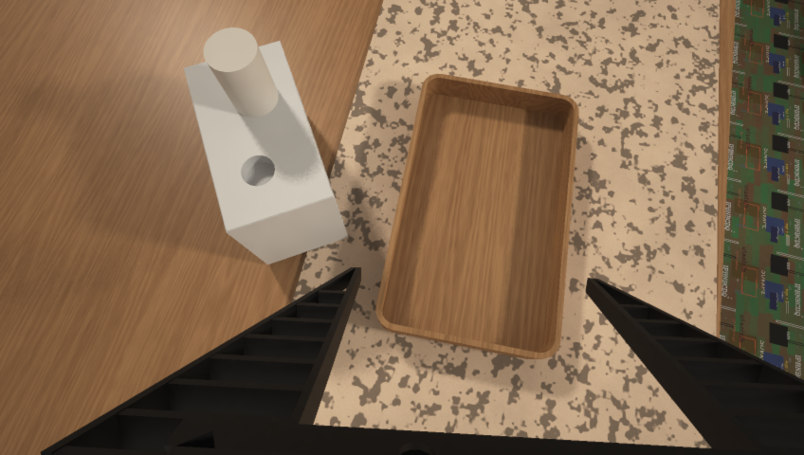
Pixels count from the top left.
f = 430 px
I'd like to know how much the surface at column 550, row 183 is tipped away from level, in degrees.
0
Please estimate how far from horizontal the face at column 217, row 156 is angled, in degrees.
0
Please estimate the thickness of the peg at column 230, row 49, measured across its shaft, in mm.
23
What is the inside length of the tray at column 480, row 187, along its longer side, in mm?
160
